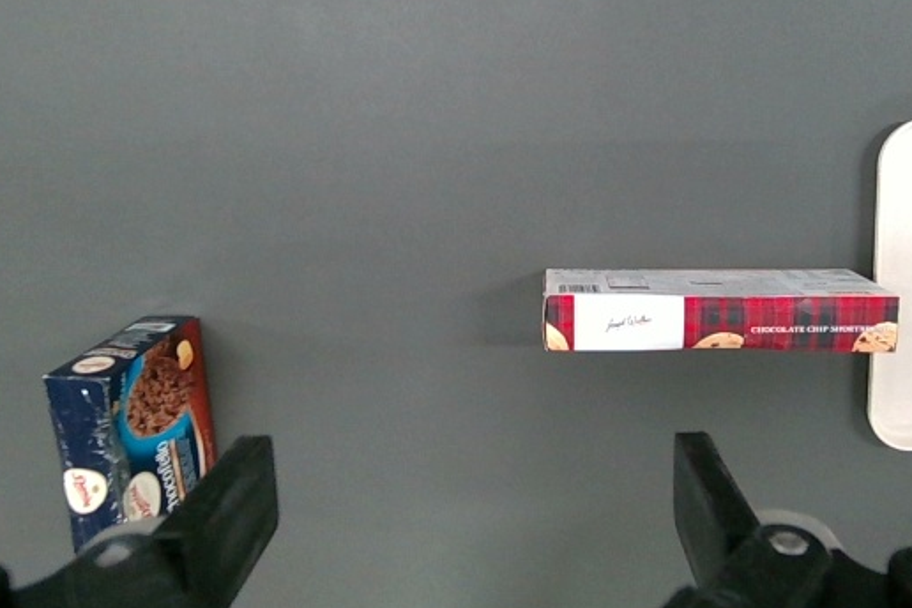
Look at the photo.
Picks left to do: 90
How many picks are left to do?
There are 90 picks left to do.

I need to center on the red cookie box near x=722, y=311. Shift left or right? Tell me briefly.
Right.

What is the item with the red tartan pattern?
A box of chocolate chip shortbread

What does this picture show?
Two food boxes and part of a white object with rounded corners lie on a plain grey surface, with black gripper fingers at the bottom of the view.

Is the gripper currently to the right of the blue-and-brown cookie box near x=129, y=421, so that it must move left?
Yes.

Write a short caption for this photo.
A robot gripper hovers over packaged foods on a grey surface.

